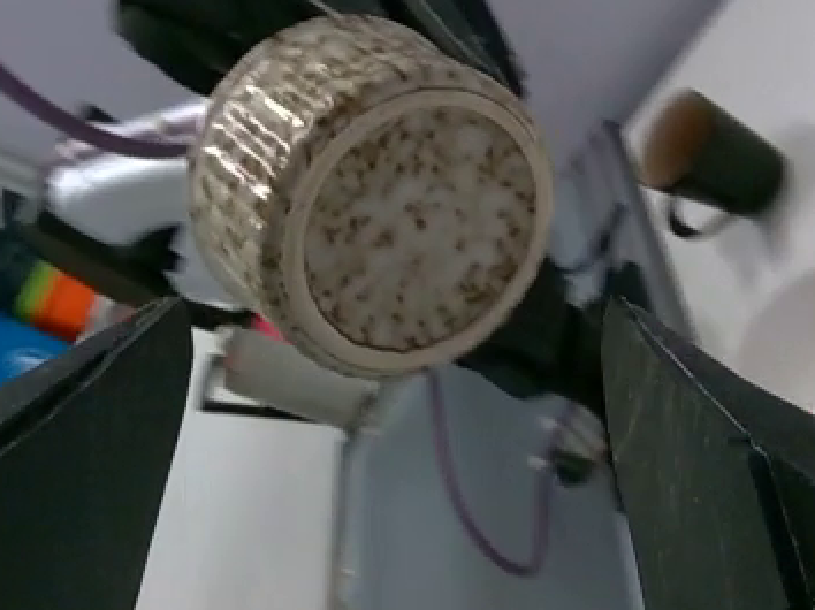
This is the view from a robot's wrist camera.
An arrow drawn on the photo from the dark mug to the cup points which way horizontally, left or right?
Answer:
left
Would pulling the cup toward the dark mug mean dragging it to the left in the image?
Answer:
no
